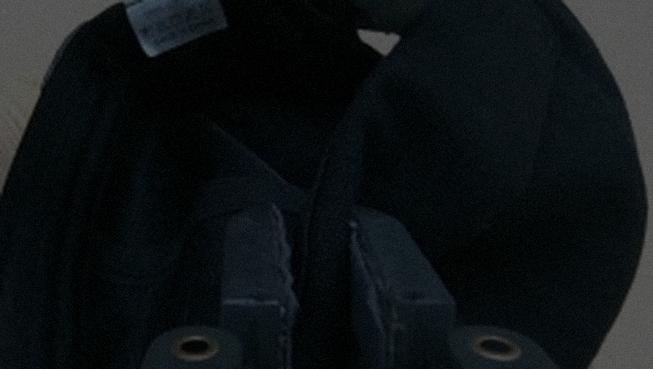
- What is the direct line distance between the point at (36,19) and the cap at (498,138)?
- 10.2in
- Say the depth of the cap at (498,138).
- 4.3in
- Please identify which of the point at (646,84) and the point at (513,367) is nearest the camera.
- The point at (513,367)
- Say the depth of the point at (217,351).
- 2.5in
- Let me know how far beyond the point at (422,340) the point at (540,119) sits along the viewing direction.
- 1.8in
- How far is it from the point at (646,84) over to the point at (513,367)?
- 10.5in
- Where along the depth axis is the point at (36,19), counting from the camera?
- 11.2in
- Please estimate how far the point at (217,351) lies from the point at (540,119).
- 3.2in
